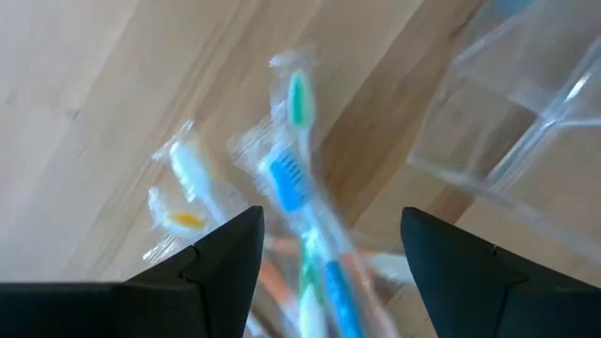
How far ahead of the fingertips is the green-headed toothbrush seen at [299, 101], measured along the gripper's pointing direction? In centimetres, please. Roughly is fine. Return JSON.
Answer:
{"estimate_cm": 7}
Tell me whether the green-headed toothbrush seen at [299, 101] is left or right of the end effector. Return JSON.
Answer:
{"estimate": "left"}
